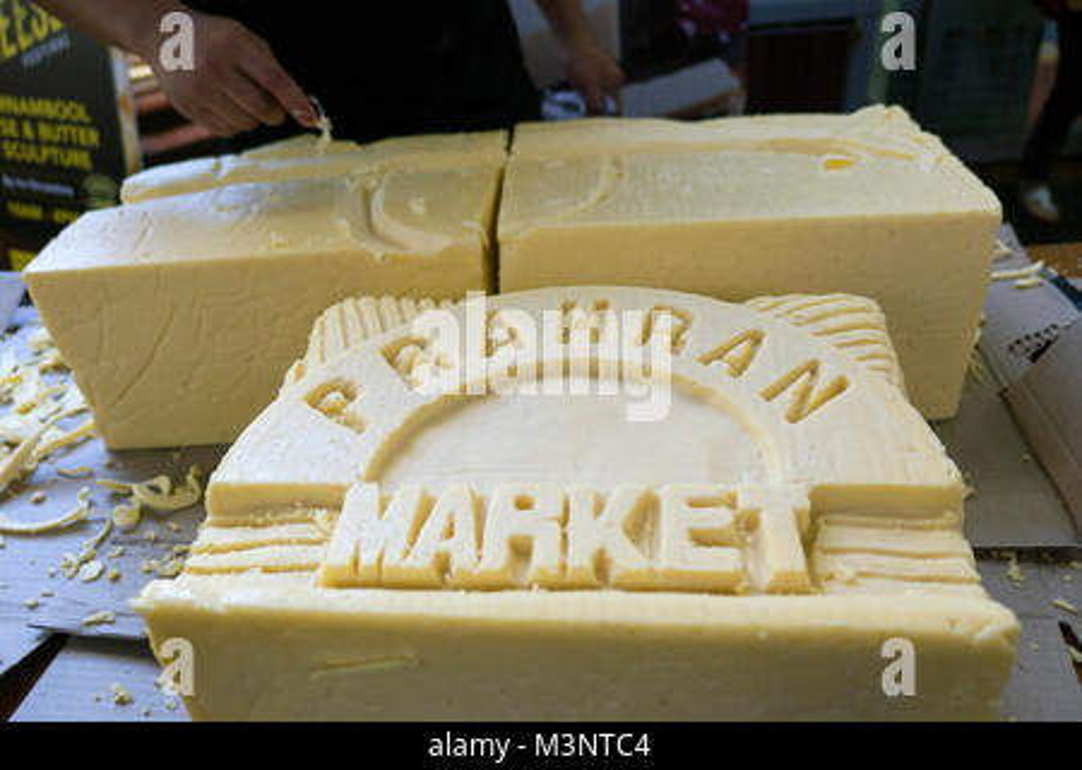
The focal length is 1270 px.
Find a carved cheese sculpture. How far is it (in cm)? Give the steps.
Location: (590, 525)
Opposite edges: (200, 532), (958, 518)
Apparent size = sqrt((958 - 200)^2 + (532 - 518)^2) = 758 px
Actual size: about 33.0 cm
Distance from the camera = focal length * actual size / apparent size = 1270 * 33.0 / 758 = 55.3 cm
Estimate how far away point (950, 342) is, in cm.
74.7
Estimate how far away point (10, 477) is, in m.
0.747
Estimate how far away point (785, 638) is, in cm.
51.6
